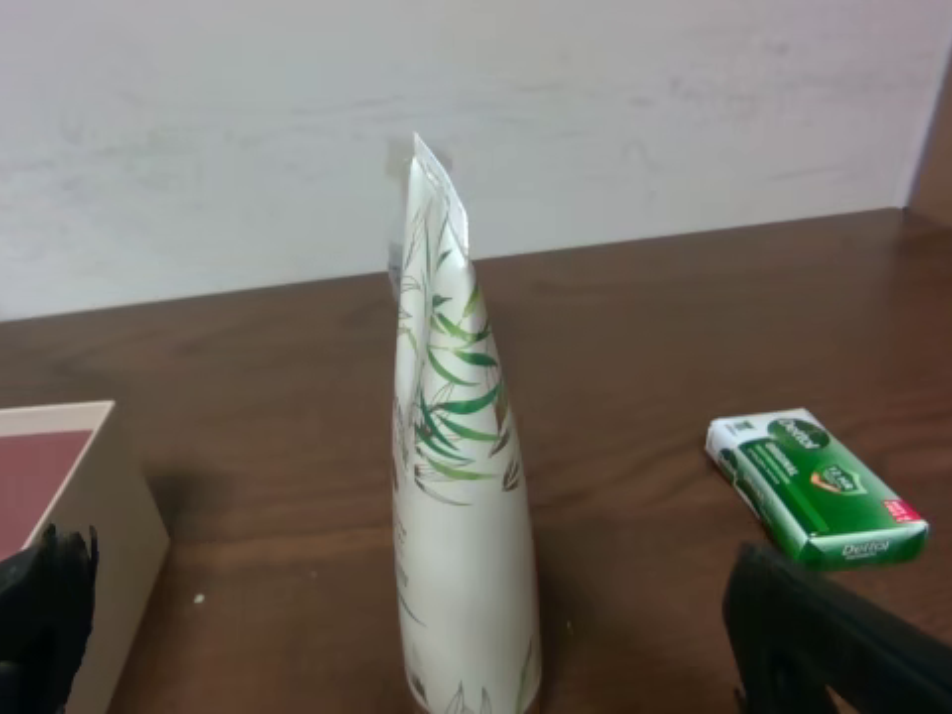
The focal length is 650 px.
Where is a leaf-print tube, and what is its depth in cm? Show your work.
Position in the image: (463, 544)
Edge pixels: (393, 430), (512, 422)
Size in pixels = √((512 - 393)² + (430 - 422)²) = 119 px
Physical size ≈ 3.2 cm
Distance from the camera = focal length × physical size / size in pixels = 650 × 3.2 / 119 = 17.5 cm
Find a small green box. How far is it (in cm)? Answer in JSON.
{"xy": [841, 524], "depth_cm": 27.2}
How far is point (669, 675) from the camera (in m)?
0.250
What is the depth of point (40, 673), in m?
0.084
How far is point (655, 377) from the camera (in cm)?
42.2
